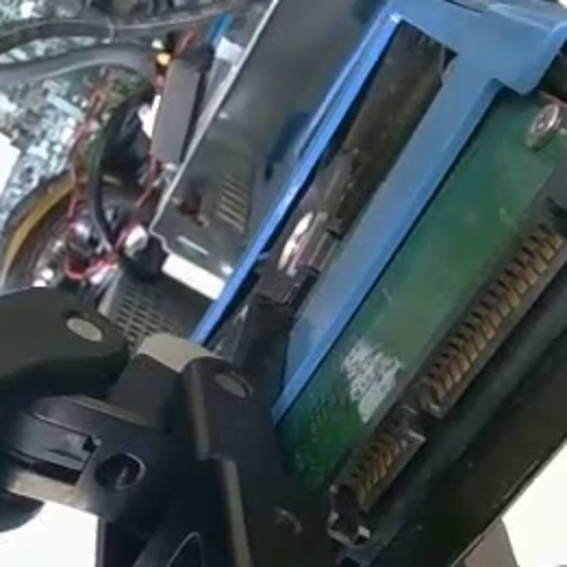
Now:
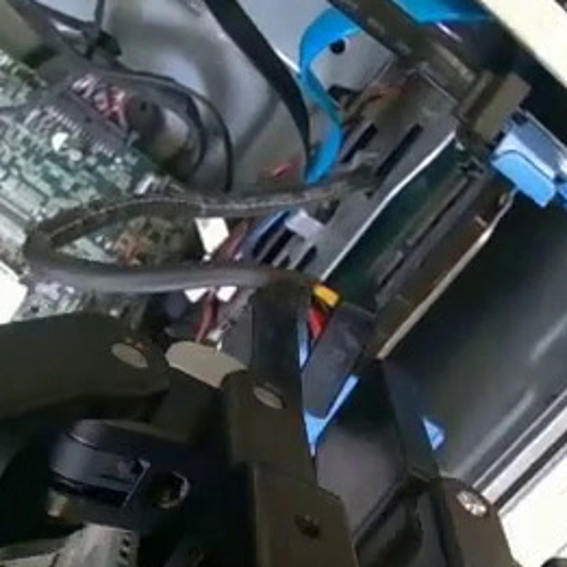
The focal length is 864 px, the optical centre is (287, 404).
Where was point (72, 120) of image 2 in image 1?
out of view
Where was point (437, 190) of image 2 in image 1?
out of view
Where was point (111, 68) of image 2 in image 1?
out of view
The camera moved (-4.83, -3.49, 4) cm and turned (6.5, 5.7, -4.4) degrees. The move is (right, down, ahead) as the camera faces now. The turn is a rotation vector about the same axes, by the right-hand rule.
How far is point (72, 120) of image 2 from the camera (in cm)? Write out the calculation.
Same point in image 1: out of view, so can't triangulate
Depth ≈ 32.7 cm
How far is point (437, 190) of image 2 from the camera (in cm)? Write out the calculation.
Same point in image 1: out of view, so can't triangulate
Depth ≈ 21.5 cm
